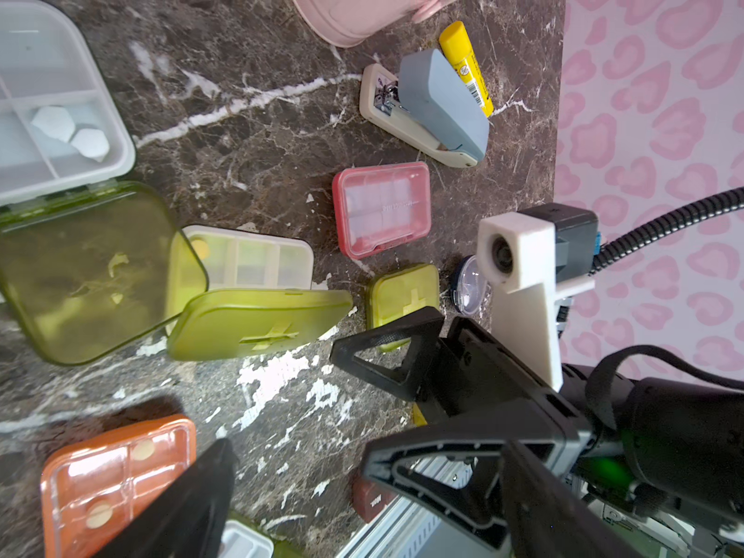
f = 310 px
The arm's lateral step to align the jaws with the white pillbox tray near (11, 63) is 14.4 centimetres to the left.
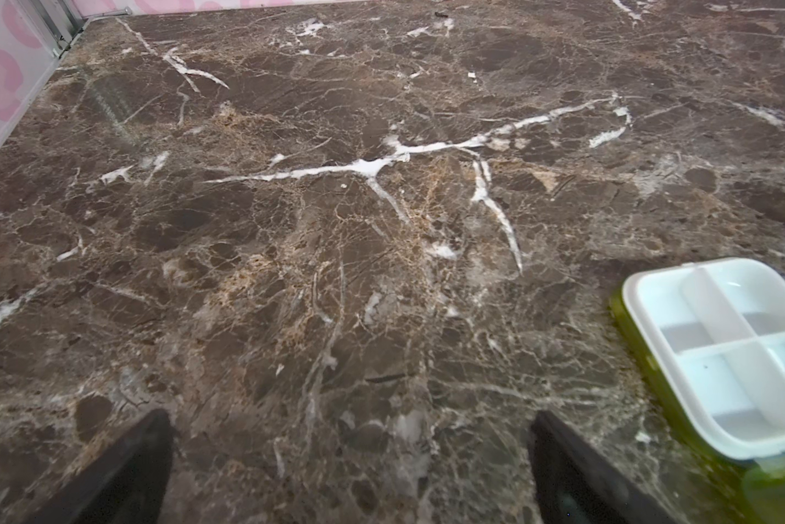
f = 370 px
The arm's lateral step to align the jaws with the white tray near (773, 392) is 15.2 centimetres to the right.
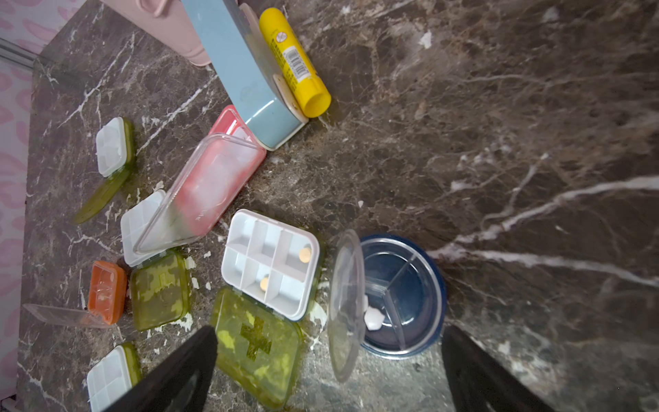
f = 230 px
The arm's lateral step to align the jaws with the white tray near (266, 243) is 5.3 centimetres to the left.
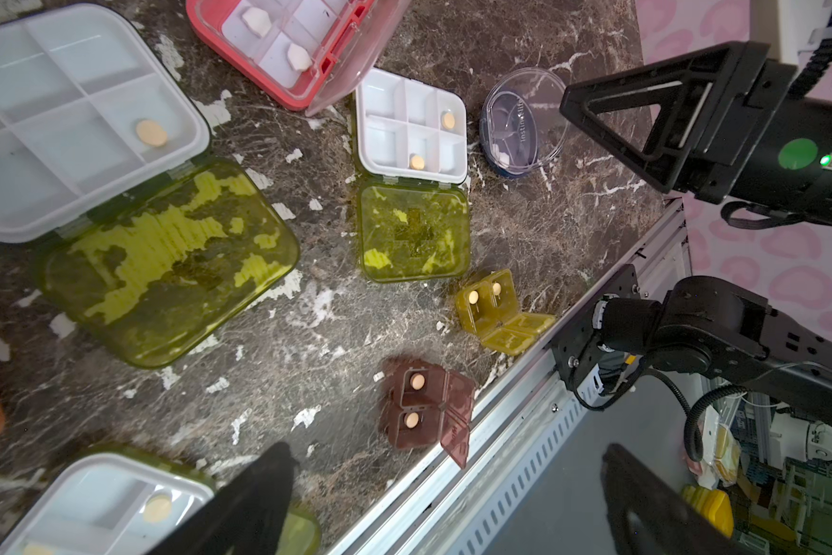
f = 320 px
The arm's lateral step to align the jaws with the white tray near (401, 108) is 3.2 centimetres to the left.
